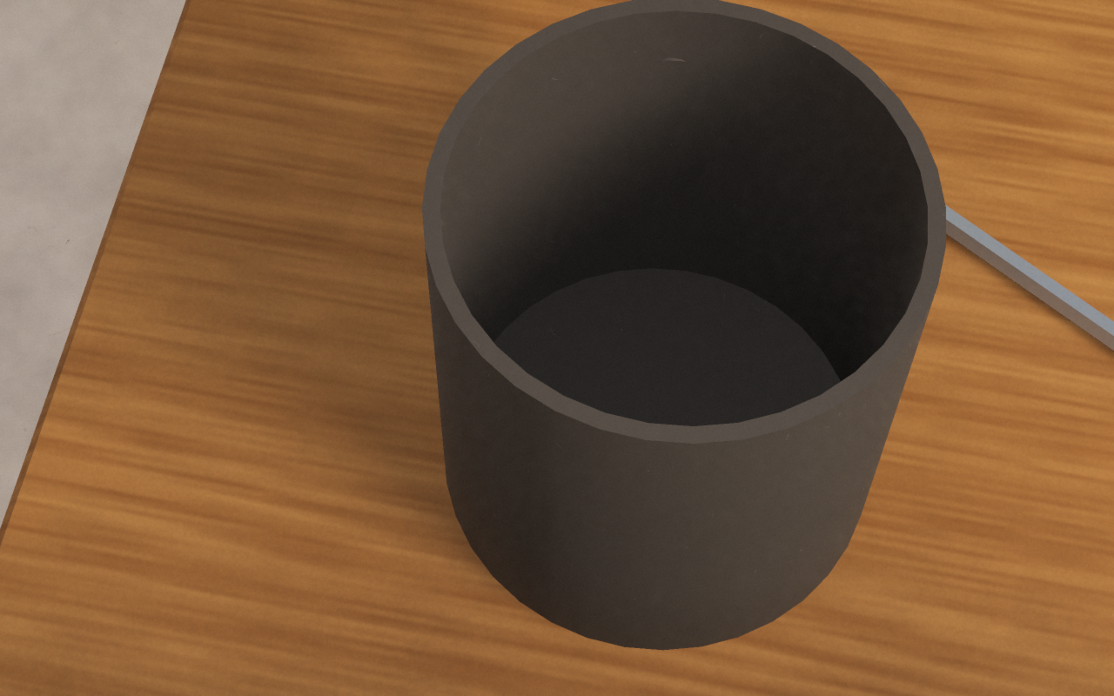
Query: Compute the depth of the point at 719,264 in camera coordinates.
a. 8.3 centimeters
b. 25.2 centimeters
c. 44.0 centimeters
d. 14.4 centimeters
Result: c
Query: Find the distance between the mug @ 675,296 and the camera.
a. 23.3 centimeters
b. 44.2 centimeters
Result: b
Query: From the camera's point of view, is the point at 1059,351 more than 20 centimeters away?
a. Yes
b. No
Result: a
